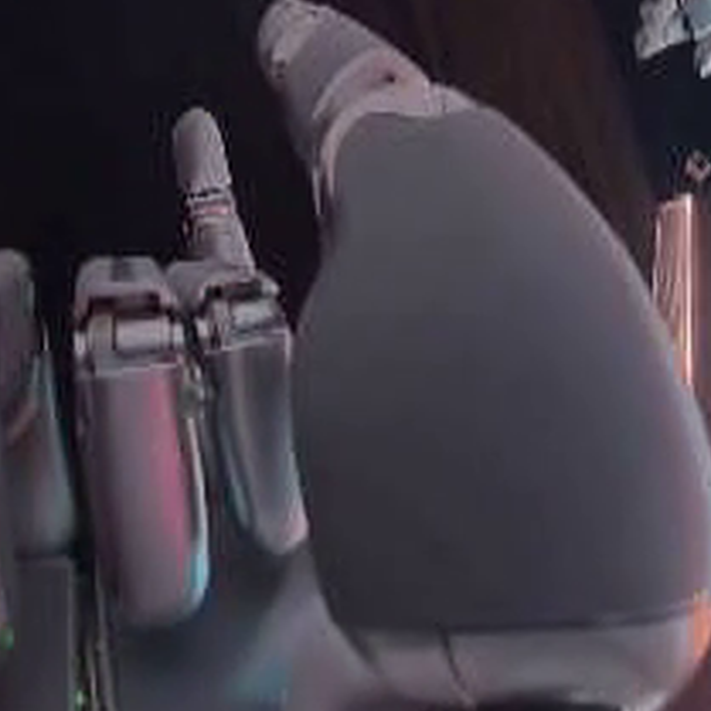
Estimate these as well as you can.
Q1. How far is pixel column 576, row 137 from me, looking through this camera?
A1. Roughly 142.8 centimetres

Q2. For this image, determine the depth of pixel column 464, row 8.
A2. Roughly 97.6 centimetres

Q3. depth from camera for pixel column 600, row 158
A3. Roughly 159.8 centimetres

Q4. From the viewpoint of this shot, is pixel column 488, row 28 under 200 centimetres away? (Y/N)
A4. Y

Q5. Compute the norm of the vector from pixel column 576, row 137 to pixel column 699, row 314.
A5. Roughly 101.6 centimetres

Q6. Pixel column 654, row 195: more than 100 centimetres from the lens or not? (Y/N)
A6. Y

